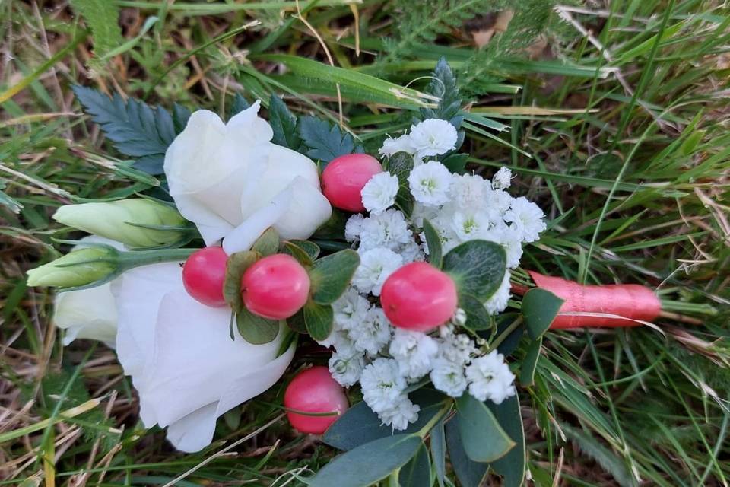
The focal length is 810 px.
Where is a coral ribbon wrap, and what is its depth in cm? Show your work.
Pixel: (599, 303)
Endpoints: (535, 283), (660, 310)
Size in pixels = √((660 − 535)² + (310 − 283)²) = 128 px
Real size ≈ 2.7 cm
Depth = focal length × real size / size in pixels = 810 × 2.7 / 128 = 17.1 cm
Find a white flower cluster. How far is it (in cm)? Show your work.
Pixel: (404, 246)
Endpoints: (392, 427), (454, 128)
Size in pixels = √((454 − 392)² + (427 − 128)²) = 305 px
Real size ≈ 5.4 cm
Depth = focal length × real size / size in pixels = 810 × 5.4 / 305 = 14.3 cm
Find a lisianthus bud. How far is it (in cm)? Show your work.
Pixel: (126, 221)
Endpoints: (55, 214), (185, 228)
Size in pixels = √((185 − 55)² + (228 − 214)²) = 131 px
Real size ≈ 2.5 cm
Depth = focal length × real size / size in pixels = 810 × 2.5 / 131 = 15.5 cm
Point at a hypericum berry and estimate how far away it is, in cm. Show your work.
Pixel: (419, 297)
Endpoints: (380, 297), (457, 297)
Size in pixels = 457 − 380 = 77 px
Real size ≈ 1.2 cm
Depth = focal length × real size / size in pixels = 810 × 1.2 / 77 = 12.6 cm
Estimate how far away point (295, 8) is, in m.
0.199
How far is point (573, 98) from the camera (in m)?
0.204
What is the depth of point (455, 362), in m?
0.136
